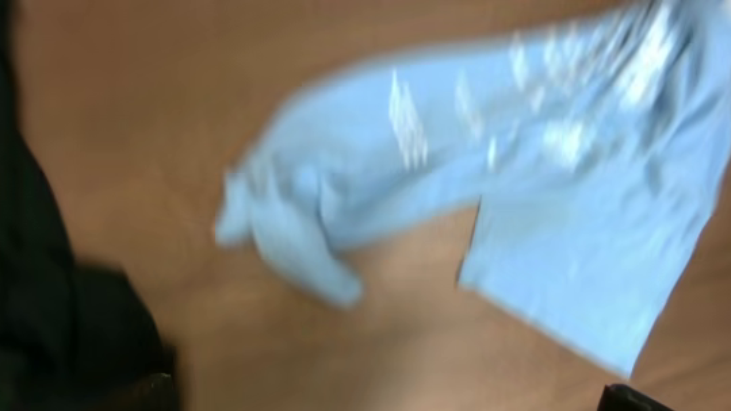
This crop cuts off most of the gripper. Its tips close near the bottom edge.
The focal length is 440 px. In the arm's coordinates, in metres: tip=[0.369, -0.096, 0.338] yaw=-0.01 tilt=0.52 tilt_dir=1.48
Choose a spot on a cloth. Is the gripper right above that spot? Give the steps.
Cloth: at (56, 330)
Spot straight below the gripper: (372, 301)
Error right in the picture ≈ -0.286 m
Error up in the picture ≈ -0.028 m
Picture right, in the arm's axes = (cos(yaw), sin(yaw)) = (cos(-0.01), sin(-0.01)) = (1.000, -0.010)
Picture up, in the arm's axes = (-sin(yaw), cos(yaw)) = (0.010, 1.000)
Move = error right × picture right + error up × picture up = -0.286 × (1.000, -0.010) + (-0.028) × (0.010, 1.000) = (-0.286, -0.025) m
Goal = tip + move = (0.369, -0.096) + (-0.286, -0.025) = (0.083, -0.121) m
Length of the move = √((-0.286)² + (-0.025)²) = 0.287 m
Lined up (within 0.02 m)? 0.287 ≥ 0.02, so no
